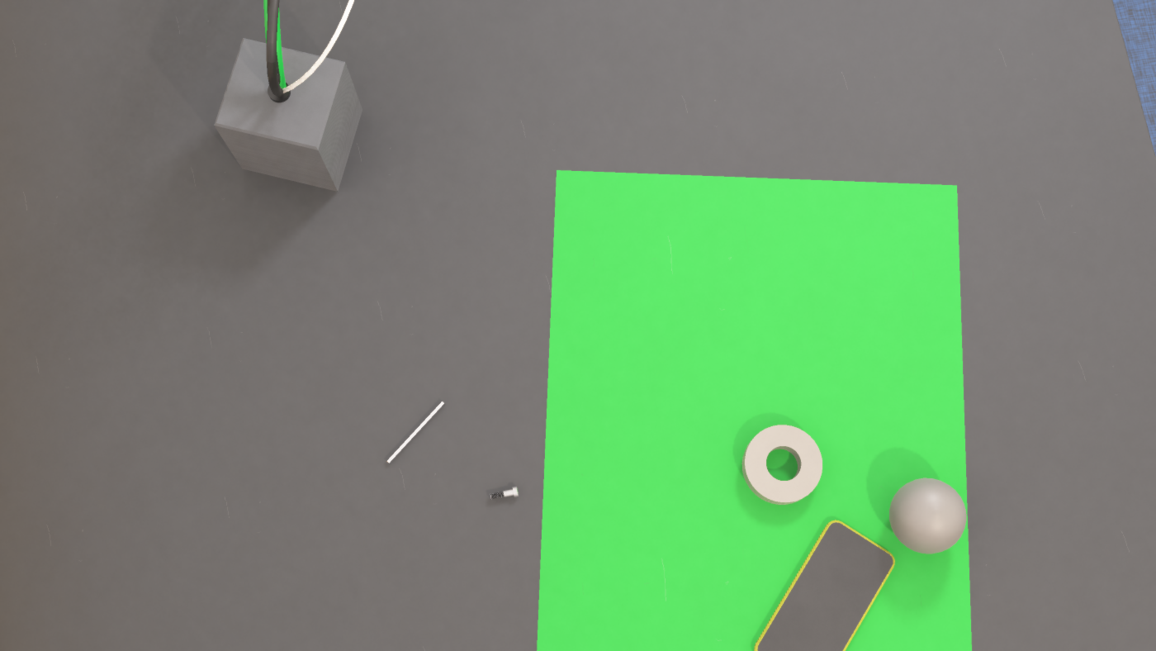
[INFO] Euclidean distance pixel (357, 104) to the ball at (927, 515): 2 feet
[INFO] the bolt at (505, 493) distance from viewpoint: 4 feet
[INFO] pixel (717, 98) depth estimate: 4 feet
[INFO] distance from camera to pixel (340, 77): 4 feet
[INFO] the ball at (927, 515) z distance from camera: 4 feet
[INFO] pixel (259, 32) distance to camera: 4 feet
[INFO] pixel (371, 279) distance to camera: 4 feet
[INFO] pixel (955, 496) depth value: 4 feet
